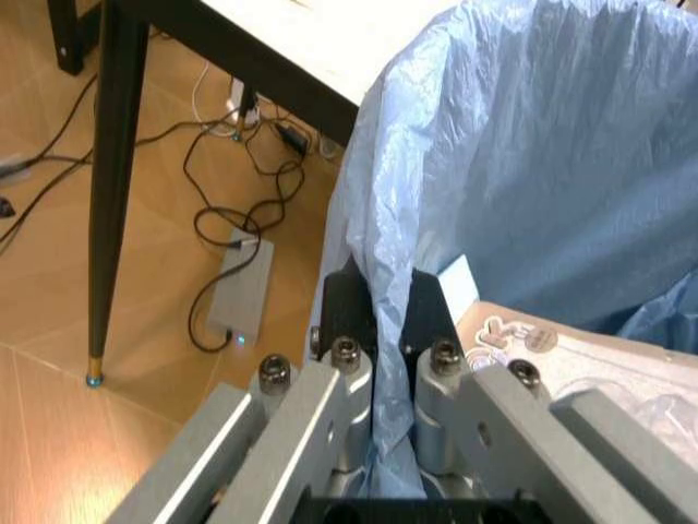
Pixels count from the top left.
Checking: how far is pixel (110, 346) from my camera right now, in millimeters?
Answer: About 838 millimeters.
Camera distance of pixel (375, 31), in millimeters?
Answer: Close to 332 millimeters.
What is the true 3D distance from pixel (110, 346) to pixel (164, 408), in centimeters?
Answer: About 17.2 centimeters apart.
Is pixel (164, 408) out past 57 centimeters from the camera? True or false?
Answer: true
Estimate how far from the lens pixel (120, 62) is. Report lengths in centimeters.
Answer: It's about 39.4 centimeters away.
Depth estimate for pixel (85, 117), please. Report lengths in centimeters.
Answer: Somewhere near 107.6 centimeters.
